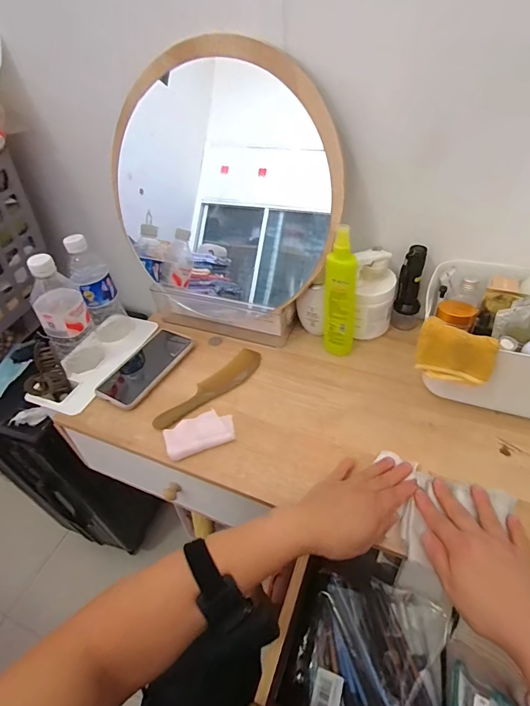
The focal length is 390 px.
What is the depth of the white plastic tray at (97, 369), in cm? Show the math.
Opposite edges: (47, 410), (143, 319)
Physical size across the view ≈ 22.7 cm
Size in the image = √((143 - 47)² + (410 - 319)²) = 132 px
Depth = focal length · physical size / size in the image = 390 · 22.7 / 132 = 67.1 cm
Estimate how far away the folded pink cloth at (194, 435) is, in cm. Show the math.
Opposite edges: (165, 446), (233, 421)
Physical size across the view ≈ 10.1 cm
Size in the image = √((233 - 165)² + (446 - 421)²) = 72 px
Depth = focal length · physical size / size in the image = 390 · 10.1 / 72 = 54.7 cm
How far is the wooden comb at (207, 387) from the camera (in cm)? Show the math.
Opposite edges: (160, 430), (259, 353)
Physical size across the view ≈ 19.7 cm
Size in the image = √((259 - 160)² + (430 - 353)²) = 125 px
Depth = focal length · physical size / size in the image = 390 · 19.7 / 125 = 61.5 cm
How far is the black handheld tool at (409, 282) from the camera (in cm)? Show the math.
Opposite edges: (416, 244), (403, 330)
Physical size across the view ≈ 13.9 cm
Size in the image = √((416 - 403)² + (330 - 244)²) = 87 px
Depth = focal length · physical size / size in the image = 390 · 13.9 / 87 = 62.3 cm
